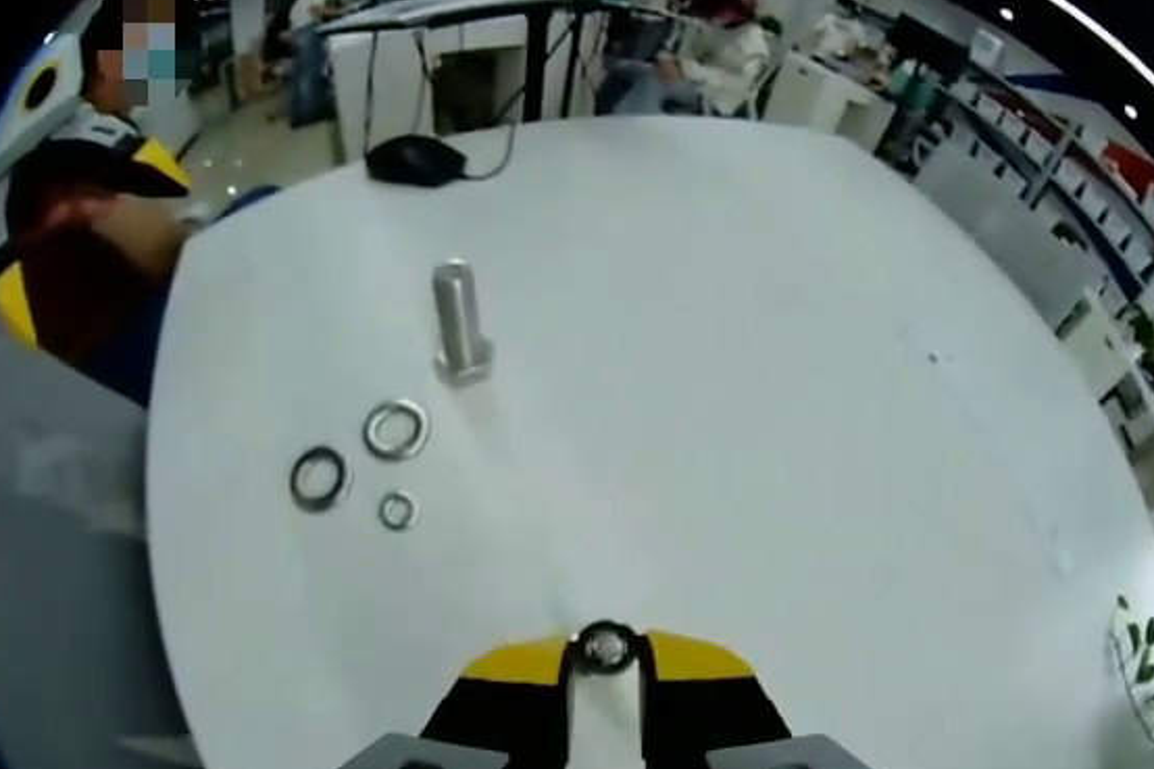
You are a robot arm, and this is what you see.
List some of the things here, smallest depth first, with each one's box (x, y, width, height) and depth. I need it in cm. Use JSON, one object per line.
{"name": "silver metal bolt", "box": [431, 261, 63, 127], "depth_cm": 22.1}
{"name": "black computer mouse", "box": [365, 135, 102, 53], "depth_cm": 32.4}

